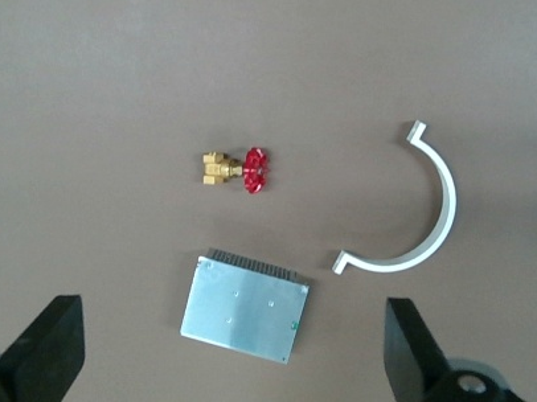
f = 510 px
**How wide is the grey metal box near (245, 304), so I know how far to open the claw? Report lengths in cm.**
The physical width of the grey metal box near (245, 304) comes out to 12.8 centimetres.

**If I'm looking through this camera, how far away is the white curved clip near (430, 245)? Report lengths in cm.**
The estimated depth of the white curved clip near (430, 245) from the camera is 58.2 centimetres.

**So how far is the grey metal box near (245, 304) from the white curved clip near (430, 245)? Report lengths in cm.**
In the real scene, the grey metal box near (245, 304) and the white curved clip near (430, 245) are separated by 22.2 centimetres, point to point.

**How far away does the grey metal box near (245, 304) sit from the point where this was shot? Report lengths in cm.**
Seen from the camera, the grey metal box near (245, 304) lies at a depth of 58.4 centimetres.

